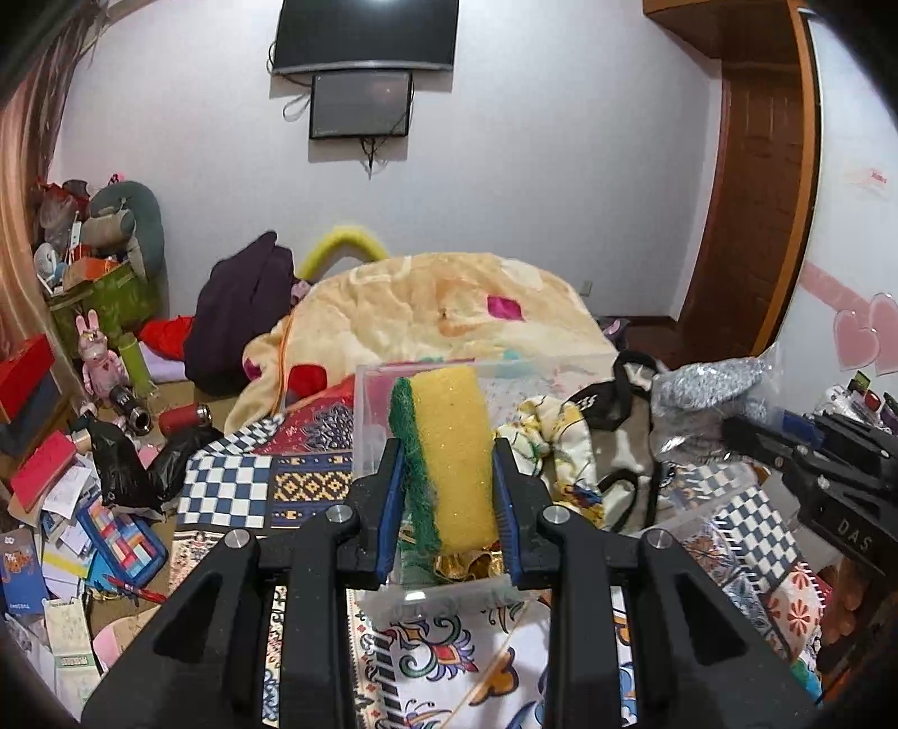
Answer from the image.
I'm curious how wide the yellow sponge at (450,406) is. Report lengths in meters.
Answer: 0.022 m
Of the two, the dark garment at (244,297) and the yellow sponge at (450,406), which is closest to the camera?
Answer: the yellow sponge
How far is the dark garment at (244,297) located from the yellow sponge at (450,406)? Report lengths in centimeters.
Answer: 73.2 cm
